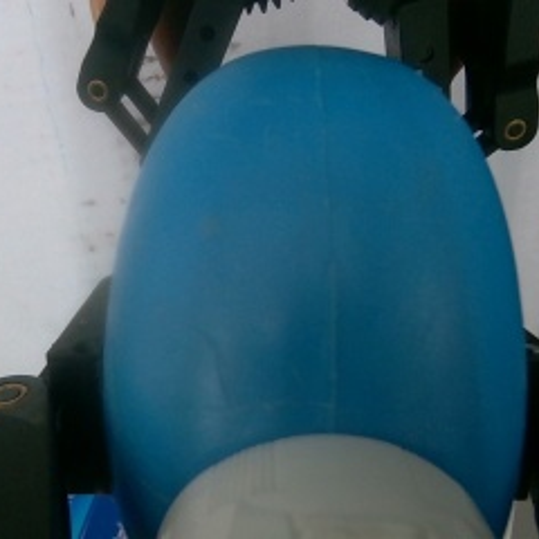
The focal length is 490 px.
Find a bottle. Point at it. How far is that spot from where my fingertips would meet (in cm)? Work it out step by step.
Where the fingertips would meet: at (271, 302), depth ≈ 11.4 cm
Bottle: at (315, 281), depth ≈ 6.5 cm
Forward = object depth - fingertip depth = 6.5 - 11.4 = -4.9 cm
Right of the fingertips ≈ 0.2 cm
Down from the fingertips ≈ -0.6 cm
Straight-line distance = √(forward² + right² + down²) = √((-4.9)² + 0.2² + (-0.6)²) = 4.9 cm
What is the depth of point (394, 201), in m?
0.07
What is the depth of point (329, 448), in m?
0.06
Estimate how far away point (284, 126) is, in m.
0.07
